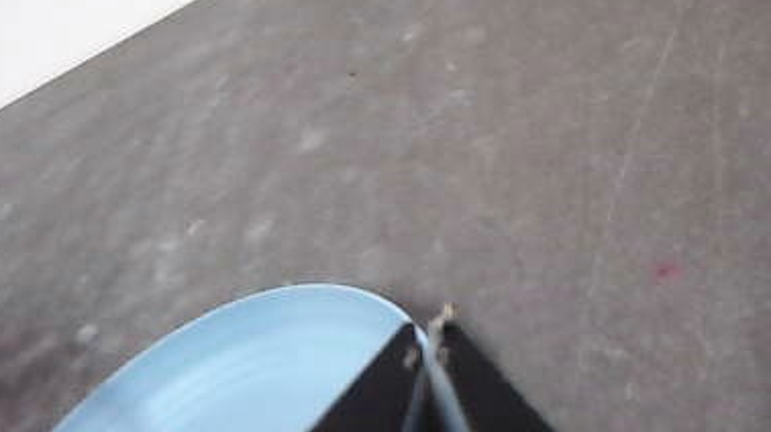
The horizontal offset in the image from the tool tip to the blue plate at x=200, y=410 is 8.6 cm to the left.
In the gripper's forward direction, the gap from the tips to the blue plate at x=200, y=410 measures 17.9 cm.
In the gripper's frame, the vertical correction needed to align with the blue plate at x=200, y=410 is 14.1 cm down.
